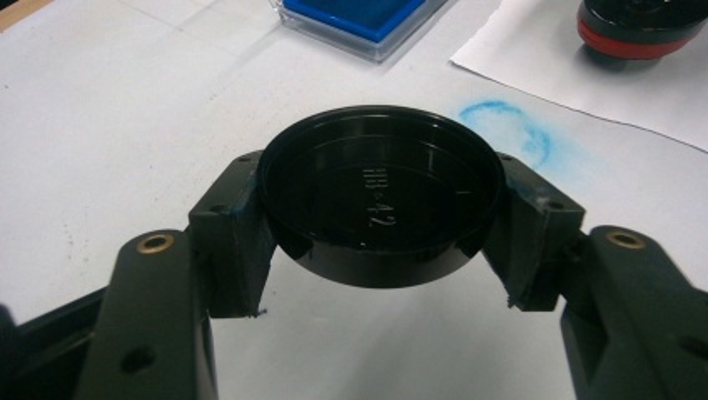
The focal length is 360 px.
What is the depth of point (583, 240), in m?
0.076
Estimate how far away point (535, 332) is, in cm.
13.0
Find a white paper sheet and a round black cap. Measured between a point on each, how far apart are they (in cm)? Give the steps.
White paper sheet: pixel (583, 79), depth ~ 18.9 cm
Round black cap: pixel (379, 189), depth ~ 10.7 cm
Difference across the image ~ 12.9 cm
Depth difference = 18.9 - 10.7 = 8.2 cm
Straight-line distance = sqrt(difference across the image**2 + depth difference**2) = sqrt(12.9**2 + 8.2**2) = 15.3 cm
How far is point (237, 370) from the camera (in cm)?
13.7
